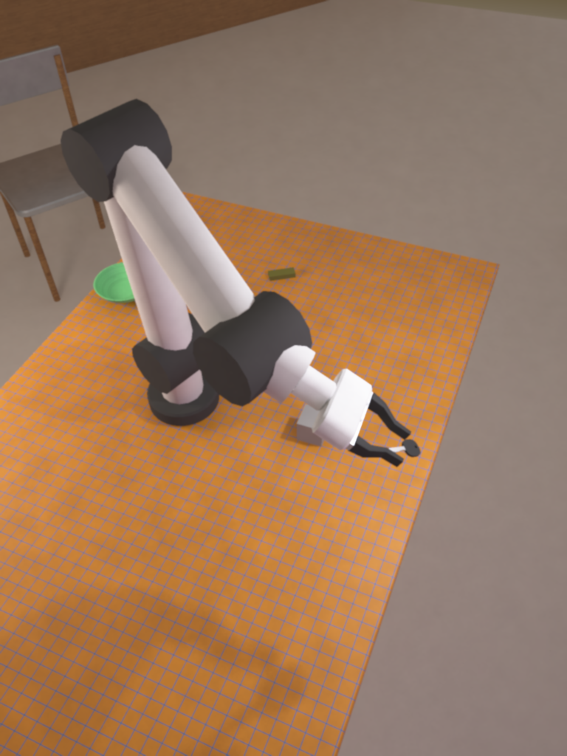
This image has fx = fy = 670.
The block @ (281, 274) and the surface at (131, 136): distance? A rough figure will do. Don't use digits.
twenty-seven inches
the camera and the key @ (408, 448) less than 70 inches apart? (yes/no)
yes
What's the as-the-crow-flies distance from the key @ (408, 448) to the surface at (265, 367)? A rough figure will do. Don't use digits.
nine inches
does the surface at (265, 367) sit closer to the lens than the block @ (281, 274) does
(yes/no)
yes
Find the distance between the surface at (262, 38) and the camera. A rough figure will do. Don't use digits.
one hundred eighty-seven inches
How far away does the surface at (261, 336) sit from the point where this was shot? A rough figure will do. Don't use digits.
thirty-two inches
